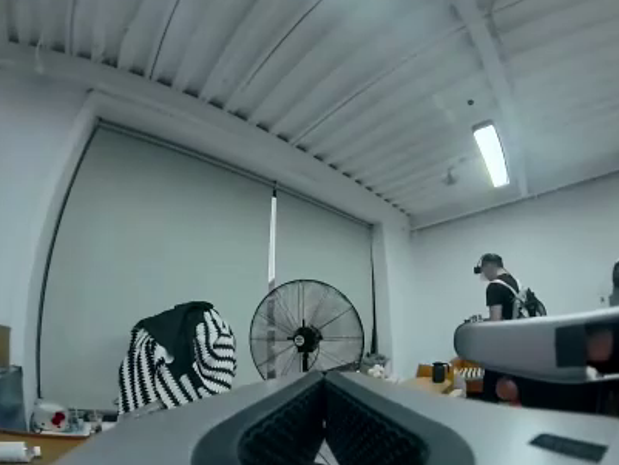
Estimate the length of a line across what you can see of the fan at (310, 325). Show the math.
Actual span ≈ 69.5 cm
Opposite edges: (250, 333), (361, 320)
Span in the image = √((361 − 250)² + (333 − 320)²) = 112 px
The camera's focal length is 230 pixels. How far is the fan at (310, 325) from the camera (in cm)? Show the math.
Distance from the camera = focal length × actual span ÷ span in the image = 230 × 69.5 ÷ 112 = 142.7 cm
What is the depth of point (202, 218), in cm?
177.8
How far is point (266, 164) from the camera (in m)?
2.07
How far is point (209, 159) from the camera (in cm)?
187.4
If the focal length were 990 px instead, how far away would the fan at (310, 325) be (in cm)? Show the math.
Distance from the camera = focal length × actual span ÷ span in the image = 990 × 69.5 ÷ 112 = 614.3 cm
